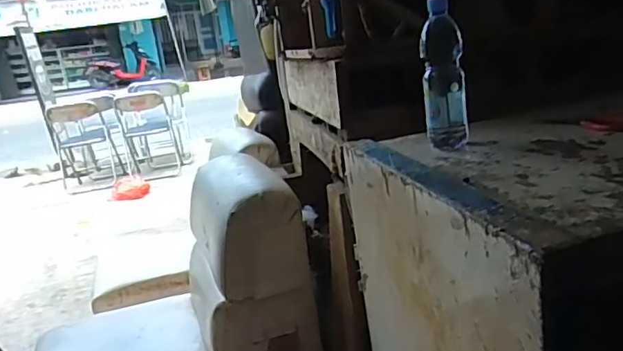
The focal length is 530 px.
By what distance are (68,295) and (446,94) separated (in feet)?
7.459

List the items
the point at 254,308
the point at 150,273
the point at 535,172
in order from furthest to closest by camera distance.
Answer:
the point at 150,273 > the point at 254,308 > the point at 535,172

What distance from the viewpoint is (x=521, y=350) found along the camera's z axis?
0.496m

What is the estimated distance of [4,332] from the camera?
2250 mm

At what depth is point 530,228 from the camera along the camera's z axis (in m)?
0.493

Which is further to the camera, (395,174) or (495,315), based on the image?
(395,174)

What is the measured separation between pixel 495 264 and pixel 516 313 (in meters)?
0.051

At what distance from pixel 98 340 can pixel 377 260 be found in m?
0.994

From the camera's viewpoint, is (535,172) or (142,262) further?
(142,262)

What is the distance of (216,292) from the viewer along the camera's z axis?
135.2 cm

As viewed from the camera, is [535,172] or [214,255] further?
[214,255]

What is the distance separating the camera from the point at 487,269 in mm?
532

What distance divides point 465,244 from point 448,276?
78 mm

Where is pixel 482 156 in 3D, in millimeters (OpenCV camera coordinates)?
(259, -29, 792)

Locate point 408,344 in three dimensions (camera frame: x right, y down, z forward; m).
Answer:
(0.158, 0.273, 0.849)

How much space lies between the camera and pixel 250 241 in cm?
126.0

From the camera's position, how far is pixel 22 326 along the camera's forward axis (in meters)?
2.255

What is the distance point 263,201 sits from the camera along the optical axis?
4.113ft

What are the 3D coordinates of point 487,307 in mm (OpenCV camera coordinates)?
(186, 139, 549)

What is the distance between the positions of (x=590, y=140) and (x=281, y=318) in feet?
2.842

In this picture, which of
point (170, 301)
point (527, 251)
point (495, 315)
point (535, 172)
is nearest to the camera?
point (527, 251)

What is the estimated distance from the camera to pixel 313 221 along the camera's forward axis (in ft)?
4.964

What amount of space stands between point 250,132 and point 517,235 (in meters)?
1.620
